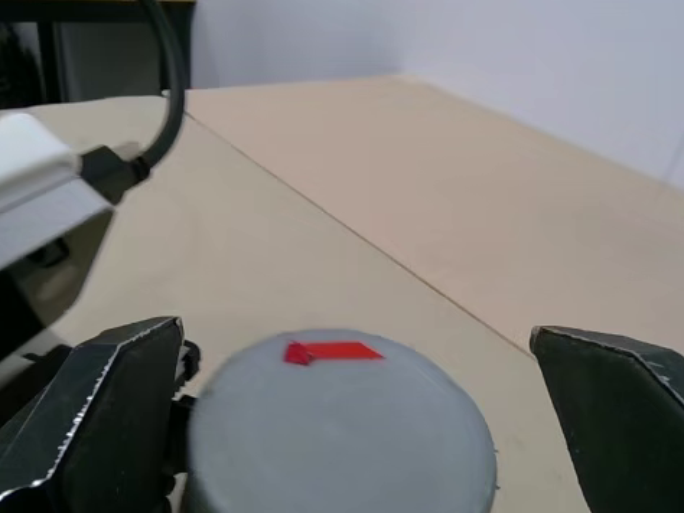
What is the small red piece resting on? The rounded grey object's top
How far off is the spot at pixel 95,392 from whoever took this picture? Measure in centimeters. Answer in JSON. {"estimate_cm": 6.5}
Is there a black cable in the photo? Yes, there is.
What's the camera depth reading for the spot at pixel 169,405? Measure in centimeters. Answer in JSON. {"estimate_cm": 8.7}
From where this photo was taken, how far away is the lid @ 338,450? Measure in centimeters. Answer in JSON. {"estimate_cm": 8.3}
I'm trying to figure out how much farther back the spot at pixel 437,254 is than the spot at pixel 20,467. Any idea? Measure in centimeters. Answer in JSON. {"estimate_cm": 35.7}
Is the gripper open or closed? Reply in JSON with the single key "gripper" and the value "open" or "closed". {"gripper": "open"}
